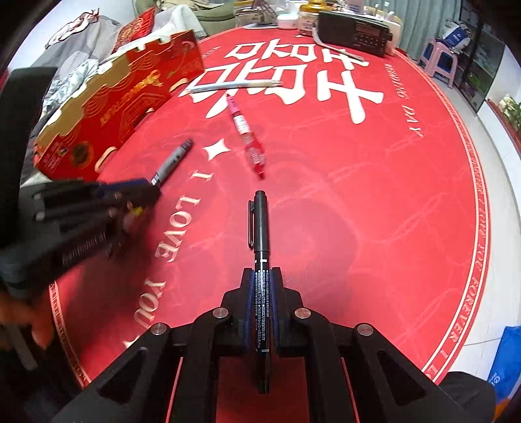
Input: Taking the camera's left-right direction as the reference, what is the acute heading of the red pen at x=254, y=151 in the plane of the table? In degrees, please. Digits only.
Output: 72
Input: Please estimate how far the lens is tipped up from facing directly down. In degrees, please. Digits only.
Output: 27
